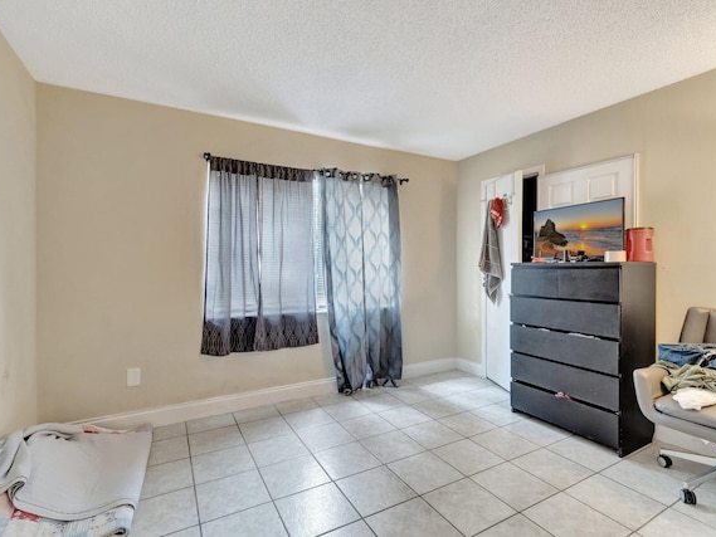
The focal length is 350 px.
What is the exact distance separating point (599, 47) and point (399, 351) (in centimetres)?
290

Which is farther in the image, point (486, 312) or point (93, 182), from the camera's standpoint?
point (486, 312)

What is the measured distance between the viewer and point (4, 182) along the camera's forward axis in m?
2.01

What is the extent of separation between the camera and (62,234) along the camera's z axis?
2536mm

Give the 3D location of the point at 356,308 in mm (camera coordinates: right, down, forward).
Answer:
(-7, 401, 3514)

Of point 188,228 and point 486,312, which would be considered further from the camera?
point 486,312

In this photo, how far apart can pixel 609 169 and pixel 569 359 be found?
151 centimetres

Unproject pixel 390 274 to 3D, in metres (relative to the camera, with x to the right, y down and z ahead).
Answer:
(0.35, 0.07, 3.74)

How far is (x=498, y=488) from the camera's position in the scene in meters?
1.94

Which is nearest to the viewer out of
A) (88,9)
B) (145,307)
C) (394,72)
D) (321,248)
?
(88,9)

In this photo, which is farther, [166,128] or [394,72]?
[166,128]

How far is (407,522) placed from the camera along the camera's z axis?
171 cm

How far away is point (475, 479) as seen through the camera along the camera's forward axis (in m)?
2.02

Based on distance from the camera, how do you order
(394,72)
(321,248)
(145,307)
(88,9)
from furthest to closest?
1. (321,248)
2. (145,307)
3. (394,72)
4. (88,9)

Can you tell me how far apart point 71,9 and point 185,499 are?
2.57 meters

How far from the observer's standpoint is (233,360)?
308 centimetres

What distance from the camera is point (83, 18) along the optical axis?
185 centimetres

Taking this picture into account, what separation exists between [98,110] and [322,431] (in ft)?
9.44

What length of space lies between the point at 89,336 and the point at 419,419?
256 cm

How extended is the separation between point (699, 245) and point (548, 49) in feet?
5.34

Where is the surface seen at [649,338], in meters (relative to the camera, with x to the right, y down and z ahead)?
(2.05, 0.49, 2.41)

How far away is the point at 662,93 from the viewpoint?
7.92 ft

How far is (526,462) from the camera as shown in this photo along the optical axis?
220 cm
